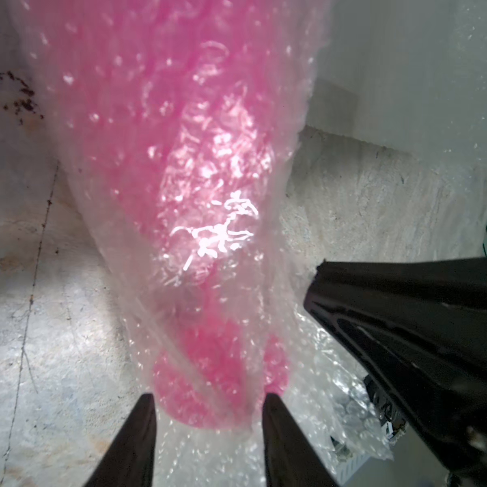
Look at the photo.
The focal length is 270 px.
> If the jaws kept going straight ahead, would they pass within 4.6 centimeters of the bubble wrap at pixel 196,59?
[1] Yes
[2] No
2
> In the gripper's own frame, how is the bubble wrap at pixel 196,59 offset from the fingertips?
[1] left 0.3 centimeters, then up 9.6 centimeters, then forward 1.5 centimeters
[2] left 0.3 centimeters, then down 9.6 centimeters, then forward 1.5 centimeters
1
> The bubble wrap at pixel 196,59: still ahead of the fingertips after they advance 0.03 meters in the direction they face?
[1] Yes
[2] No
2
